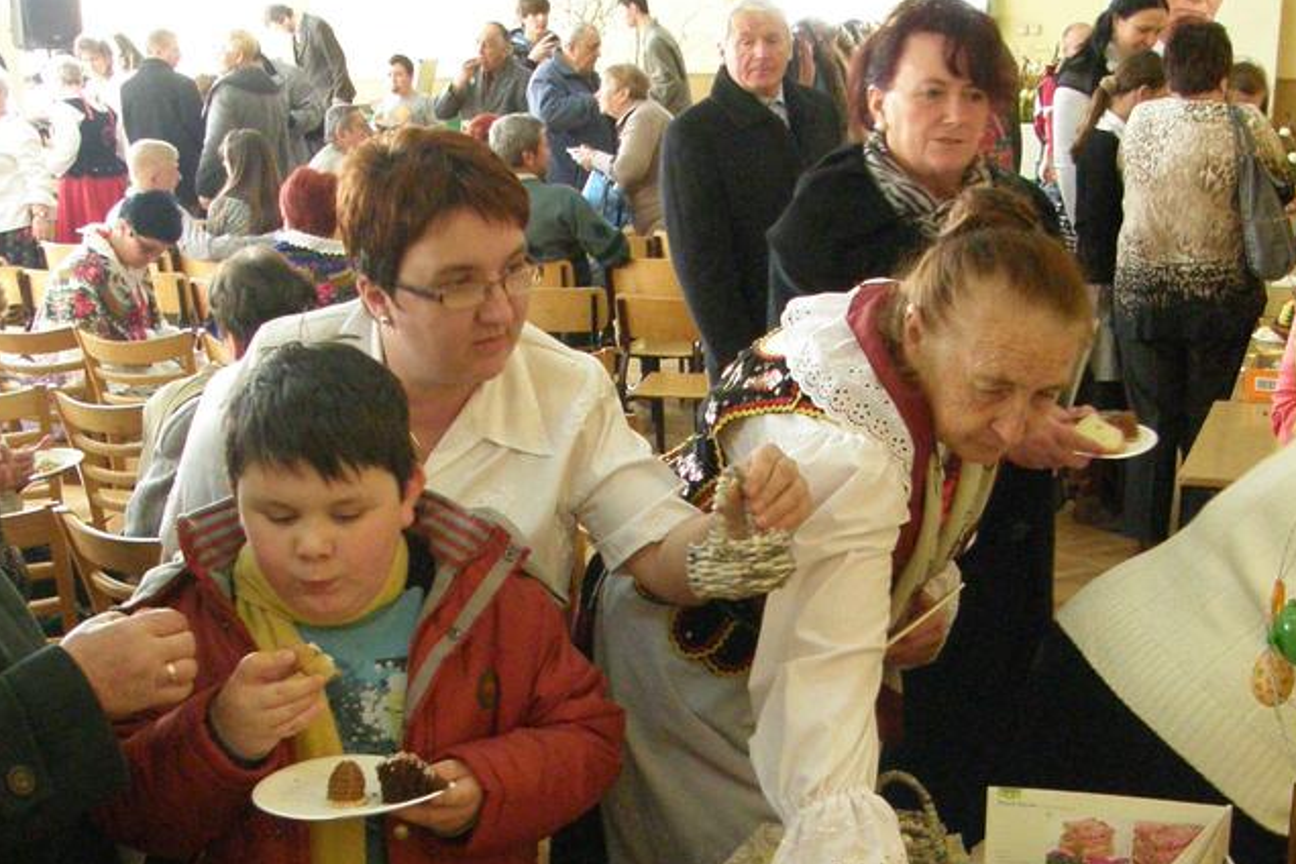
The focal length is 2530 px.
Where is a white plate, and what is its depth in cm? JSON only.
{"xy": [314, 791], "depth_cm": 229.2}
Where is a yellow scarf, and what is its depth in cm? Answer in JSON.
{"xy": [320, 742], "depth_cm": 243.8}
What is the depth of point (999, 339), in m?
2.437
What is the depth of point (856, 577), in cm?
248.6
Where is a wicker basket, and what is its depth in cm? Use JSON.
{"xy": [922, 852], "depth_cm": 255.8}
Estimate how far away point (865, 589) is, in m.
2.492
